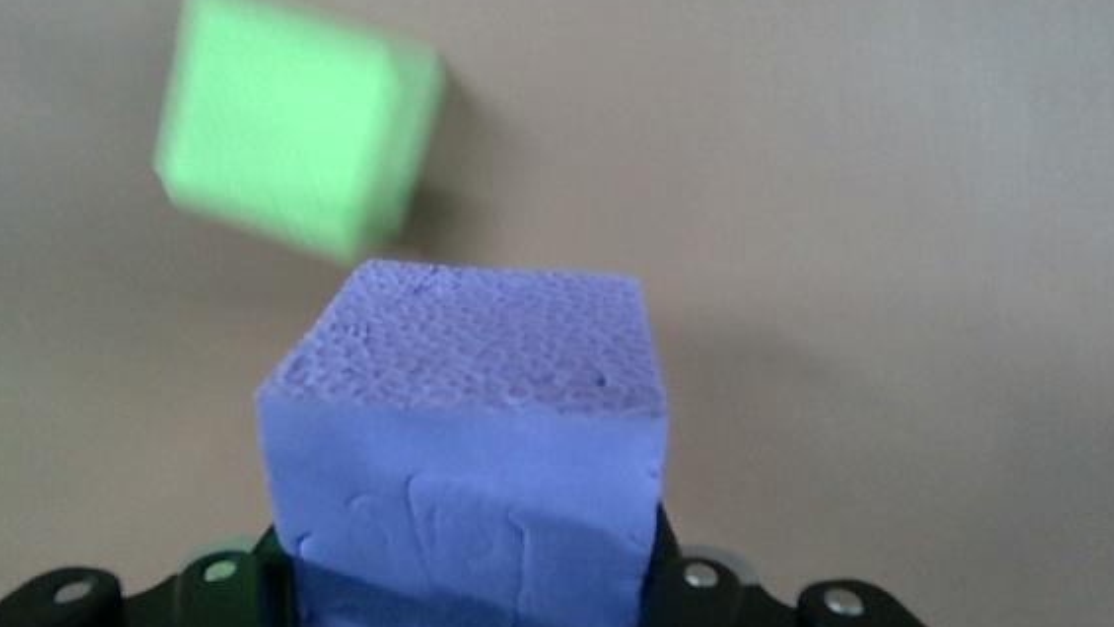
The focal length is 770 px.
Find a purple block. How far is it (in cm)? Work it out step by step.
Pixel: (466, 417)
Edge pixels: (269, 481), (659, 481)
Apparent span = 659 - 269 = 390 px
Actual span: about 5.7 cm
Distance from the camera = focal length * actual span / apparent span = 770 * 5.7 / 390 = 11.3 cm
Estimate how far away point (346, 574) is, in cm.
11.6
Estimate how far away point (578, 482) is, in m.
0.110
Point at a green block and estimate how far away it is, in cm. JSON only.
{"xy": [298, 109], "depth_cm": 21.5}
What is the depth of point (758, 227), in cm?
26.8
